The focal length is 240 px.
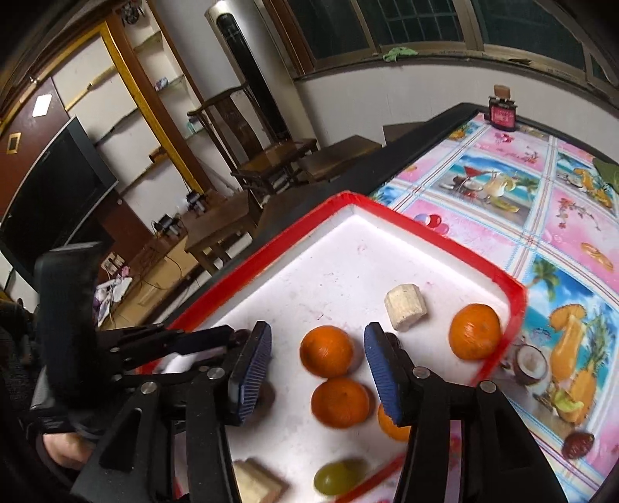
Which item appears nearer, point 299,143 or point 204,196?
point 299,143

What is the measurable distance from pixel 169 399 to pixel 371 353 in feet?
0.297

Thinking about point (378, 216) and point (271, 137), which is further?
point (271, 137)

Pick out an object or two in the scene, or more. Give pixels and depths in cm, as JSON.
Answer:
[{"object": "red-rimmed tray", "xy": [514, 310], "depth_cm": 11.9}, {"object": "oranges", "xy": [326, 350], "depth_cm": 13.5}]

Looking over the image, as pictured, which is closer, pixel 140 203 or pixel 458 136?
pixel 458 136

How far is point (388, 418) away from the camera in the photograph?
0.104 meters

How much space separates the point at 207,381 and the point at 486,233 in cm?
23.9

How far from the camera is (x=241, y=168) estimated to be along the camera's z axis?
1.363m

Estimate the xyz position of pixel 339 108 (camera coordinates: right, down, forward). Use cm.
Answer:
(17.0, -113.9, 144.0)

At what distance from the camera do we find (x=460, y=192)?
226 mm

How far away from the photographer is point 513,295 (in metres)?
0.120

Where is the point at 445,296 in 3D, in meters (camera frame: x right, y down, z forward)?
(0.098, 0.022, 0.160)

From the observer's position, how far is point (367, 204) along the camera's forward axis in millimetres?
222

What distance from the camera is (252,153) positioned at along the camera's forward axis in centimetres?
140.0

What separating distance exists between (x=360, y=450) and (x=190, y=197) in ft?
5.824

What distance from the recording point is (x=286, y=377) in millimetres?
163

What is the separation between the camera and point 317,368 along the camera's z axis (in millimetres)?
136

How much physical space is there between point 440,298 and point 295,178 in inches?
56.03
